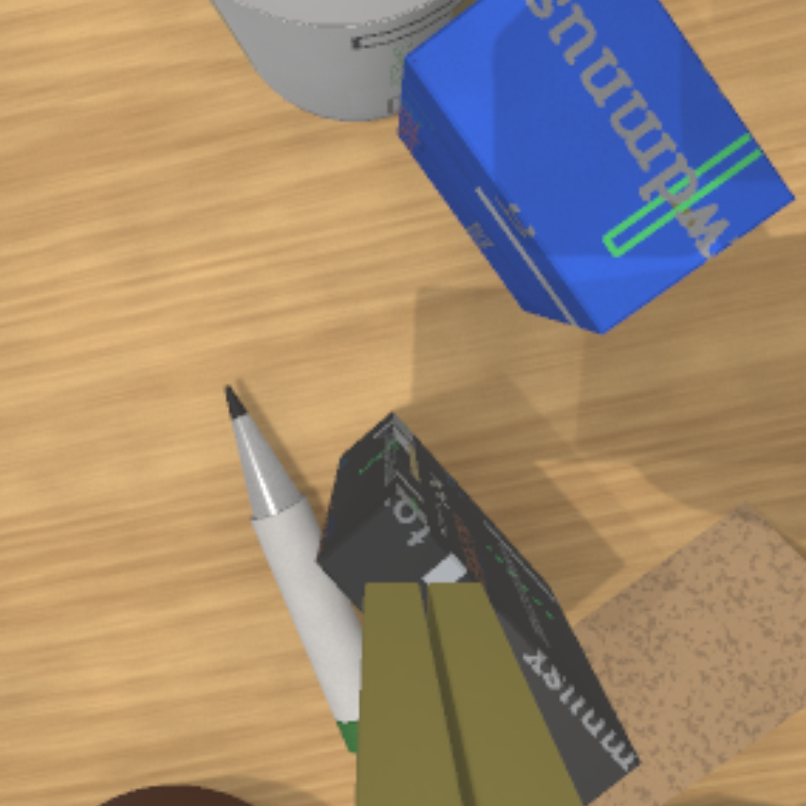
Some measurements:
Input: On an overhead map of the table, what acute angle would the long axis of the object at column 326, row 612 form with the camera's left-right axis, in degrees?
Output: 68°.
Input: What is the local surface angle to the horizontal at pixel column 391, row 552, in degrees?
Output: 0°.
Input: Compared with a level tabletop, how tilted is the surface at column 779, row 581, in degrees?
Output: 43°.
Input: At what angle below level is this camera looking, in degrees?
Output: 81°.
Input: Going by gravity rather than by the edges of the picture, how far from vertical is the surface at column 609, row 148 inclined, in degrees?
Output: 90°.
